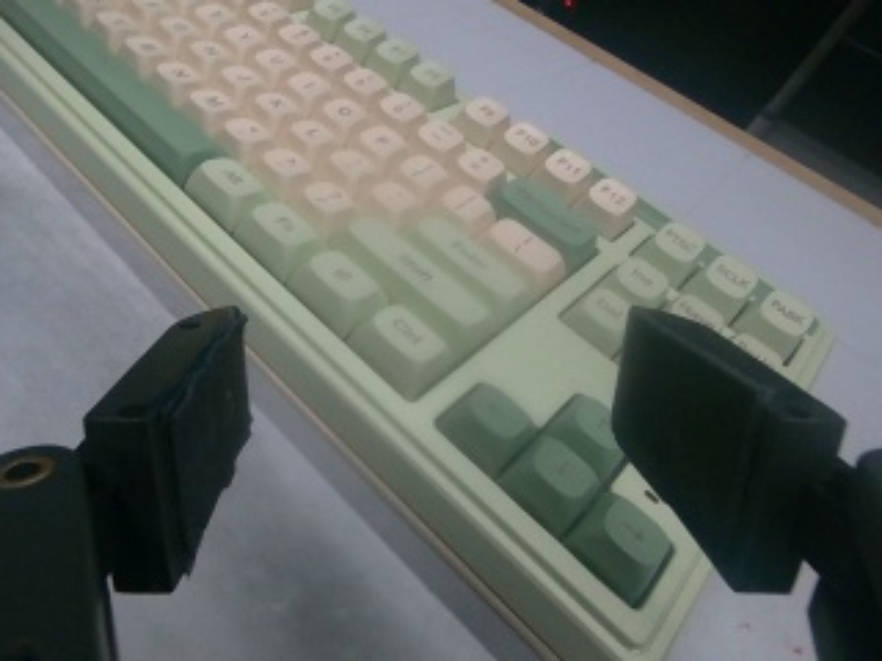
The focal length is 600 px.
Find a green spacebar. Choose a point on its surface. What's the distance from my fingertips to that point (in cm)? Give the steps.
Where the fingertips would meet: pixel (427, 350), depth ≈ 11.0 cm
Green spacebar: pixel (161, 130), depth ≈ 17.6 cm
Forward = object depth - fingertip depth = 17.6 - 11.0 = 6.6 cm
Right of the fingertips ≈ -7.4 cm
Down from the fingertips ≈ -6.3 cm
Total distance = √(forward² + right² + down²) = √(6.6² + (-7.4)² + (-6.3)²) = 11.7 cm
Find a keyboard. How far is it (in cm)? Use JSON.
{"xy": [436, 257], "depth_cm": 17.1}
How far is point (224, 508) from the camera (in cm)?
13.6
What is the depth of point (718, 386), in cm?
7.7
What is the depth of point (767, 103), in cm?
140.1
